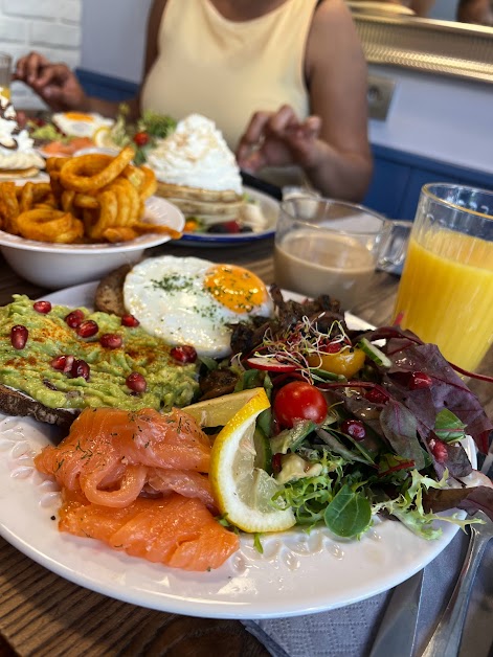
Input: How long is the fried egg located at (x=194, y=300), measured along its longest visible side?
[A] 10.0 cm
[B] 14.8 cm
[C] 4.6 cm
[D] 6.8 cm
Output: A
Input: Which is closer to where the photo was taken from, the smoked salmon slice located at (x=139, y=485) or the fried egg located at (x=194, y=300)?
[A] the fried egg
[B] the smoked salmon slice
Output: B
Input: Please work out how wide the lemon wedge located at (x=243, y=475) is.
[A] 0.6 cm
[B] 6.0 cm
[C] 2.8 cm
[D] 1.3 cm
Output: C
